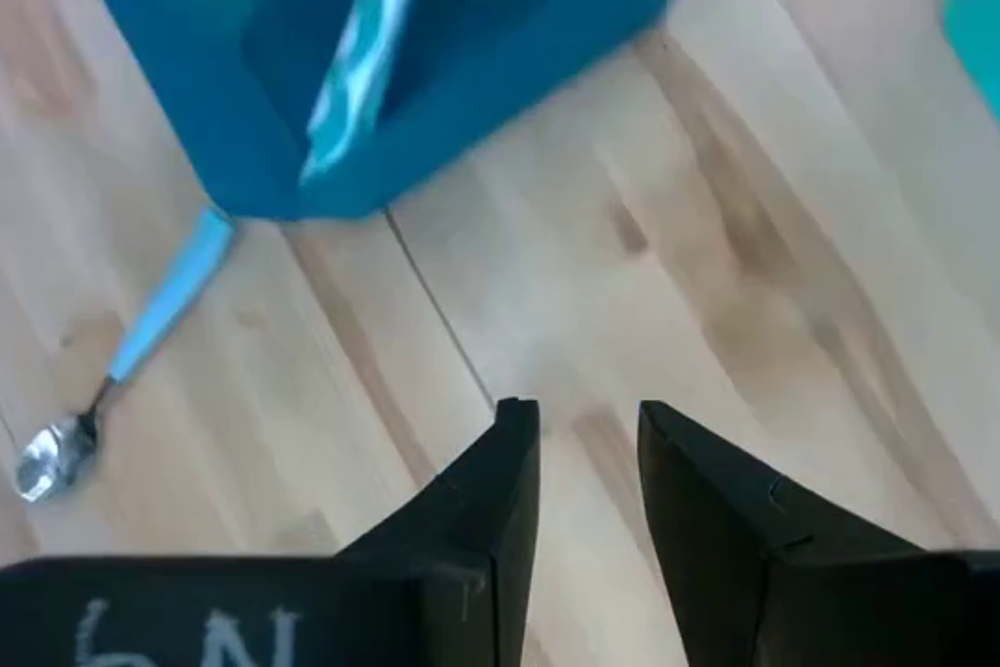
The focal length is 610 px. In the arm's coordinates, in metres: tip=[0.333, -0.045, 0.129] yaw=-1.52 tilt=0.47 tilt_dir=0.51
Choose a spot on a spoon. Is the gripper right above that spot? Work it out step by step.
Spoon: pixel (60, 451)
Going straight down, the gripper lands at: (644, 397)
Offset right in the picture ~ -0.256 m
Offset up in the picture ~ -0.026 m
Picture right, in the arm's axes = (cos(yaw), sin(yaw)) = (cos(-1.52), sin(-1.52)) = (0.051, -0.999)
Picture up, in the arm's axes = (-sin(yaw), cos(yaw)) = (0.999, 0.051)
Move = offset right * picture right + offset up * picture up = -0.256 * (0.051, -0.999) + (-0.026) * (0.999, 0.051) = (-0.039, 0.254) m
New position = tip + move = (0.333, -0.045) + (-0.039, 0.254) = (0.294, 0.209) m
Length of the move = sqrt((-0.039)**2 + 0.254**2) = 0.257 m
Lined up (within 0.02 m)? 0.257 >= 0.02, so no
